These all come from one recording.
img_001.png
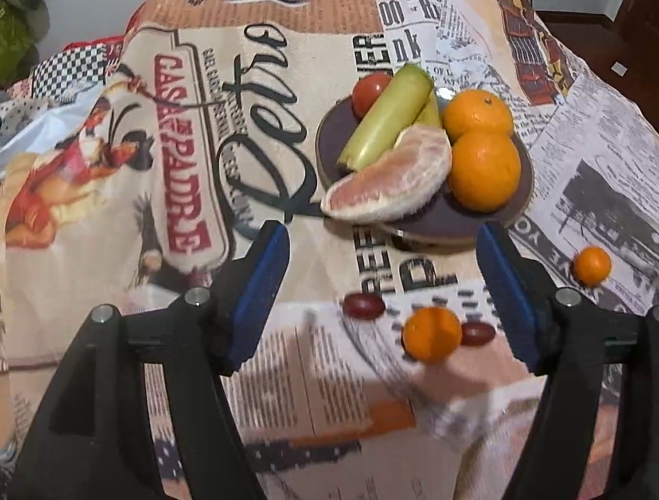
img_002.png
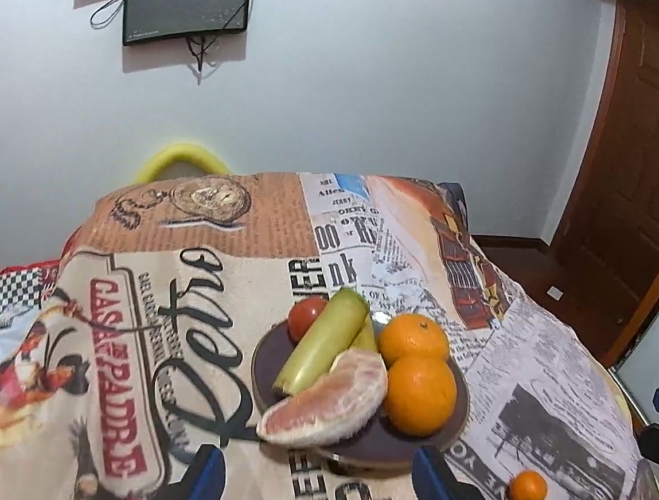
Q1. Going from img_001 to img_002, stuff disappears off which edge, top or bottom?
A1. bottom

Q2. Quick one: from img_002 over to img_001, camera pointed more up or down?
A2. down

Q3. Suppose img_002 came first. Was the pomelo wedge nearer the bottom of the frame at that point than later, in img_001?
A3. yes

